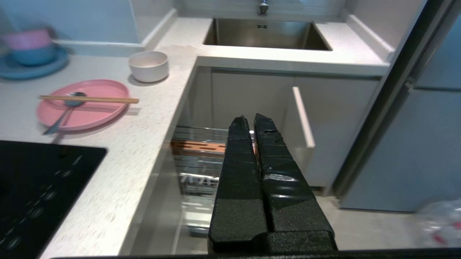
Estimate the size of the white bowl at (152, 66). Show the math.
True size: about 10.2 cm
Edges: (130, 68), (168, 65)
Apparent size = sqrt((168 - 130)^2 + (68 - 65)^2) = 38 px
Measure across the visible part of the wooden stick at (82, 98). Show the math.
True size: about 23.8 cm
Edges: (38, 97), (138, 101)
Apparent size = sqrt((138 - 38)^2 + (101 - 97)^2) = 100 px
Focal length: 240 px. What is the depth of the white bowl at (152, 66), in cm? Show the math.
Depth = focal length * true size / apparent size = 240 * 10.2 / 38 = 64.4 cm
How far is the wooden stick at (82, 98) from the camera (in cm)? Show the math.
Depth = focal length * true size / apparent size = 240 * 23.8 / 100 = 57.1 cm
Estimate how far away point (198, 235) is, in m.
1.04
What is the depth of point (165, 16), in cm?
97.8
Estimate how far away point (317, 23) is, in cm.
109.2
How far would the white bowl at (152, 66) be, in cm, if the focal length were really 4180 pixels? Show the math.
Depth = focal length * true size / apparent size = 4180 * 10.2 / 38 = 1122.0 cm
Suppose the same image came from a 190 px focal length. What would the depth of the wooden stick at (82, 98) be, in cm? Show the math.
Depth = focal length * true size / apparent size = 190 * 23.8 / 100 = 45.2 cm
